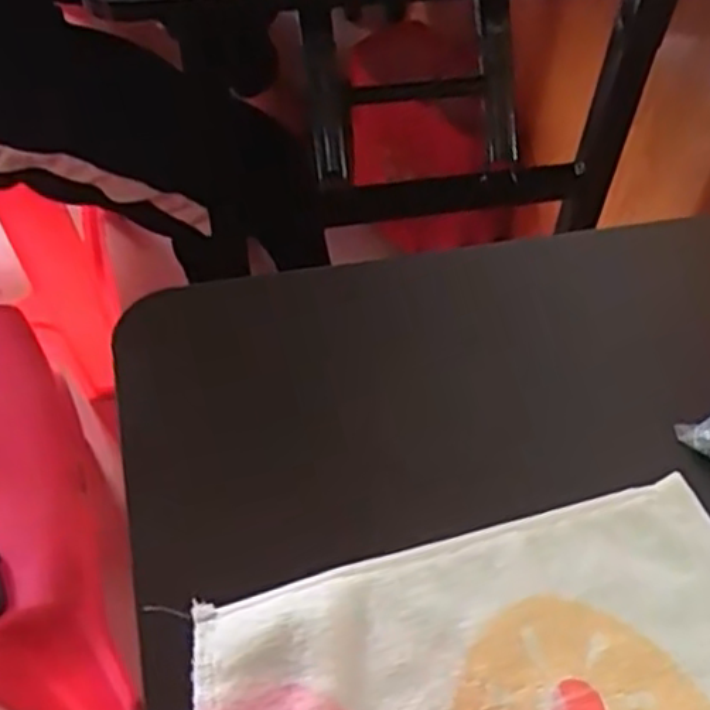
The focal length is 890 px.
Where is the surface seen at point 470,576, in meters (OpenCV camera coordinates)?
(0.048, 0.091, 0.360)

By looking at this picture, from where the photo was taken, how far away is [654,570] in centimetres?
36.4

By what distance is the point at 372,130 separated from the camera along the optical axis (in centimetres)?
131.7

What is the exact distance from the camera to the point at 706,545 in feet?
1.219

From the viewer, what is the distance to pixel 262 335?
0.467 meters

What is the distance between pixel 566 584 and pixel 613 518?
38 millimetres

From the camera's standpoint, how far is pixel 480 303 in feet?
1.547

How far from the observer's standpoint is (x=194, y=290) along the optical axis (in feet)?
1.478

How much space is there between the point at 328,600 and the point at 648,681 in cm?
12.9

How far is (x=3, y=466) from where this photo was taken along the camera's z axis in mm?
885

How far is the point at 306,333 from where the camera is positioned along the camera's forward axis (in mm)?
469

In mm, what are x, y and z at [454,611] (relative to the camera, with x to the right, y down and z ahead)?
(41, 103, 353)

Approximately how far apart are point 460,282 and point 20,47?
1.713ft

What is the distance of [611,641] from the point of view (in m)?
0.346

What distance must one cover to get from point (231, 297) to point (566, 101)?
0.957m

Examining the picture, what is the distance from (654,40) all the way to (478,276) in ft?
1.260

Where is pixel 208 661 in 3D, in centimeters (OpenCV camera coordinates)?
(-5.5, 11.7, 34.0)

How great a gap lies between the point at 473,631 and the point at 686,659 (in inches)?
3.39
